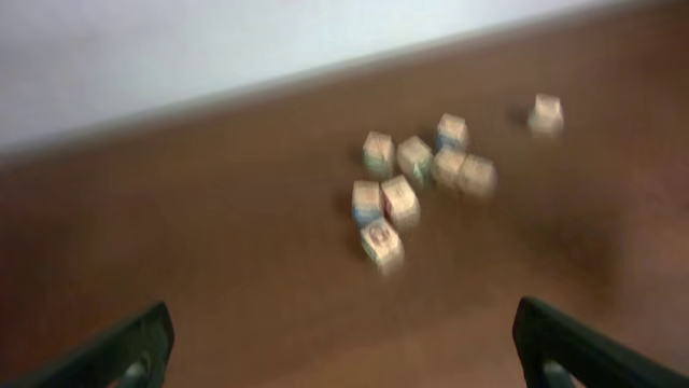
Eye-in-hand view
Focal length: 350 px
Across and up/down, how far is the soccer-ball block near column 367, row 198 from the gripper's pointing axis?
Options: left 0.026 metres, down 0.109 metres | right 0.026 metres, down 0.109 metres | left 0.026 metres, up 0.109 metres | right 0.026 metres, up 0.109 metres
right 0.026 metres, down 0.109 metres
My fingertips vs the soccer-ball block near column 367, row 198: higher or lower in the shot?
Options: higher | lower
lower
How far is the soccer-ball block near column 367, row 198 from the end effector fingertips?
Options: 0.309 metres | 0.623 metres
0.309 metres
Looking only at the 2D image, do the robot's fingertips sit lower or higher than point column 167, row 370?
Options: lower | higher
higher
